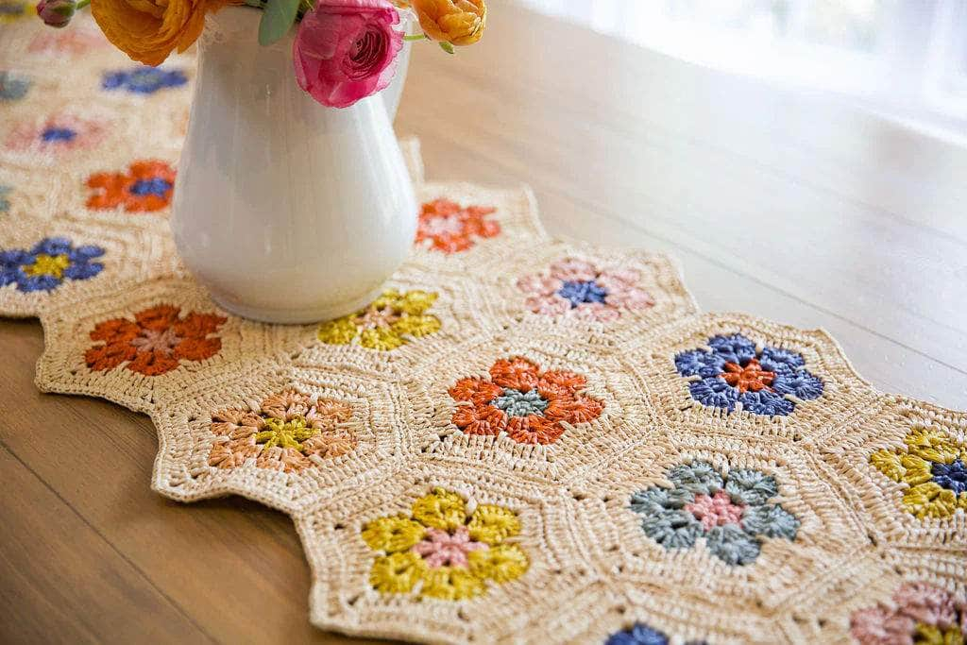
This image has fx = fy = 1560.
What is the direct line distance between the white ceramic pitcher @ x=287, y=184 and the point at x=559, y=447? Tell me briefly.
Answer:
Just about 0.230 metres.
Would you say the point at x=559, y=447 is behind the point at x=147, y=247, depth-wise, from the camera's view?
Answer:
no
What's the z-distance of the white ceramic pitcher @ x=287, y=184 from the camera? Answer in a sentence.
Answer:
The camera is 0.945 metres from the white ceramic pitcher @ x=287, y=184.
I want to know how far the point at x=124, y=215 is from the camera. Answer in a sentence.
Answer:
The camera is 1.141 metres from the point at x=124, y=215.
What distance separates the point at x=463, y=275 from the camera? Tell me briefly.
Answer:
About 1.070 metres.
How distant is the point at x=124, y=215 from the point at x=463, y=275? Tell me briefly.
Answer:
Around 0.263 metres.
